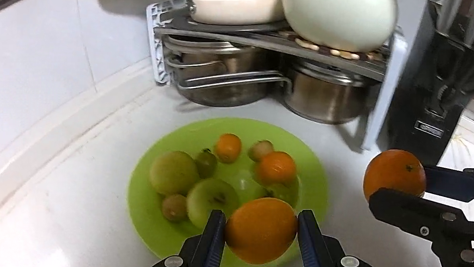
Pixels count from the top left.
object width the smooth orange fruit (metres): 0.04
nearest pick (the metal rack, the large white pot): large white pot
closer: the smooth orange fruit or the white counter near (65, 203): smooth orange fruit
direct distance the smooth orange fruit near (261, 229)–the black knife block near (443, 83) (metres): 0.27
